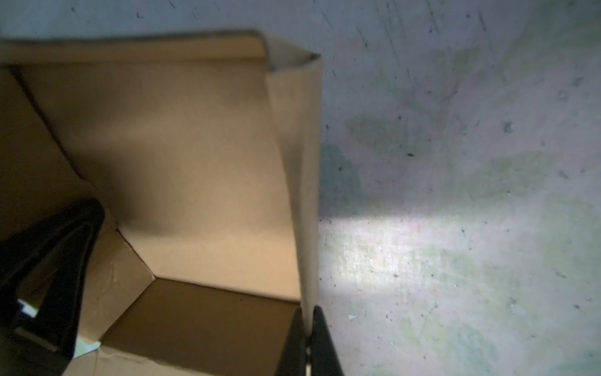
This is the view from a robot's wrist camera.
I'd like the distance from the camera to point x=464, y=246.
about 11.7 centimeters
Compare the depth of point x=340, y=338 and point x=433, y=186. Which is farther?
point x=340, y=338
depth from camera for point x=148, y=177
about 12.2 centimeters
